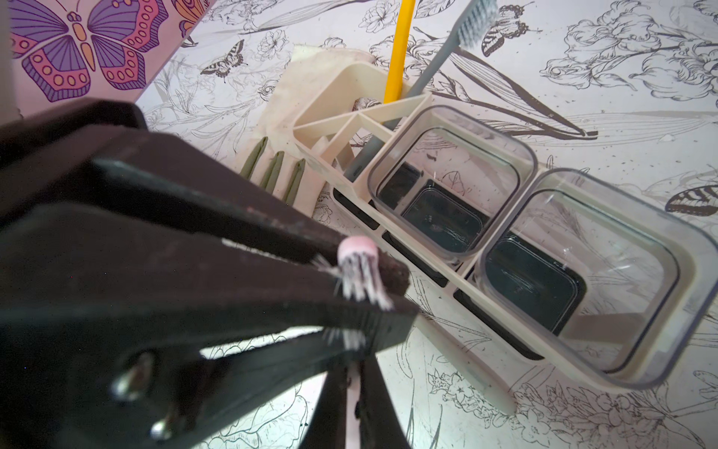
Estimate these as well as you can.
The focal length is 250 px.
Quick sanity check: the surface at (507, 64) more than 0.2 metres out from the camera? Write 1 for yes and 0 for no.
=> 1
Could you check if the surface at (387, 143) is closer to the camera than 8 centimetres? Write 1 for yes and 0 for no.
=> 0
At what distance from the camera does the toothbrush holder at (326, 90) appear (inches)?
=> 7.5
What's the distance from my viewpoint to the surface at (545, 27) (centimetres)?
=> 29.8
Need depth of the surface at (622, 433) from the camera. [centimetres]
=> 17.3
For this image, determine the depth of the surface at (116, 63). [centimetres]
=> 47.2
